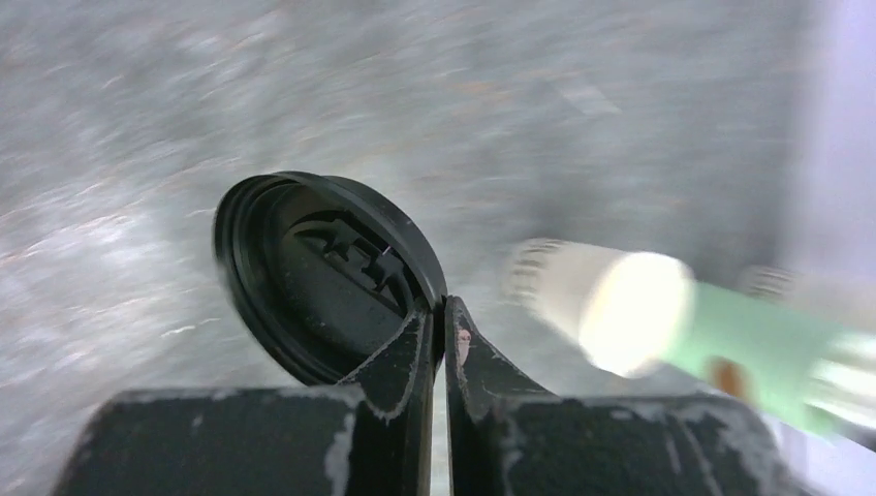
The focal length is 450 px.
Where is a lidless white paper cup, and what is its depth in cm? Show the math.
Location: (609, 295)
Endpoints: (589, 359), (604, 248)
Size in the image = sqrt((604 - 589)**2 + (359 - 248)**2) = 112 px
Real size ~ 7.6 cm
Distance from the camera = focal length * real size / size in the image = 450 * 7.6 / 112 = 30.5 cm
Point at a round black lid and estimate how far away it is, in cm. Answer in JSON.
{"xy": [326, 258], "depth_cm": 15.2}
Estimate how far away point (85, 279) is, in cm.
24.8
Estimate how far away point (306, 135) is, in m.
0.289
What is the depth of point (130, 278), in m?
0.259
